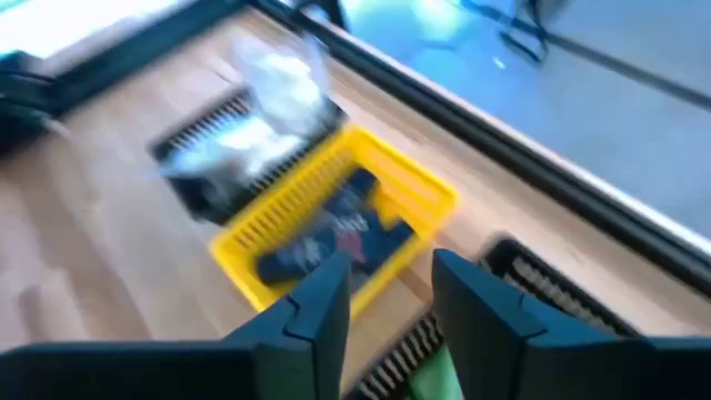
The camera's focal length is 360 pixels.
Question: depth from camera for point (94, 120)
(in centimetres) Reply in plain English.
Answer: The camera is separated from point (94, 120) by 44.8 centimetres.

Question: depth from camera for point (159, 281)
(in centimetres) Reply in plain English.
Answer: The camera is separated from point (159, 281) by 31.6 centimetres.

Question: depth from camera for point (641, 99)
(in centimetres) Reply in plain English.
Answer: The camera is separated from point (641, 99) by 139.8 centimetres.

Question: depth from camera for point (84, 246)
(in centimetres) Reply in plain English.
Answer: The camera is separated from point (84, 246) by 34.8 centimetres.

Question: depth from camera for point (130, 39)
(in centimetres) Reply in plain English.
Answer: The camera is separated from point (130, 39) by 51.3 centimetres.

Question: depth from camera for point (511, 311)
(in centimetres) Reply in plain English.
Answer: The camera is separated from point (511, 311) by 6.7 centimetres.

